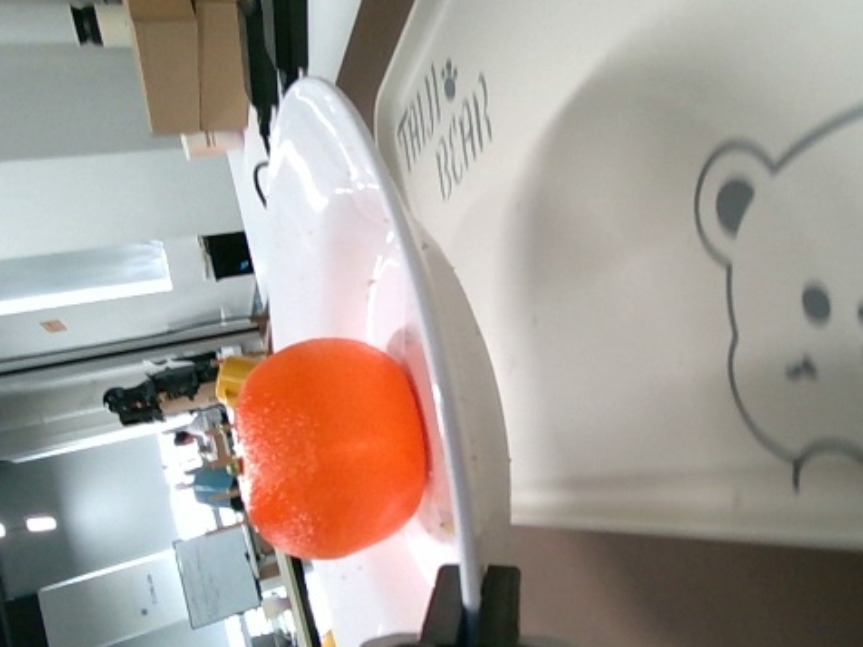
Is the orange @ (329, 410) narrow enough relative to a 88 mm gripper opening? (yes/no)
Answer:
yes
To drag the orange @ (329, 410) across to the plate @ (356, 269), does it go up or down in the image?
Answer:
up
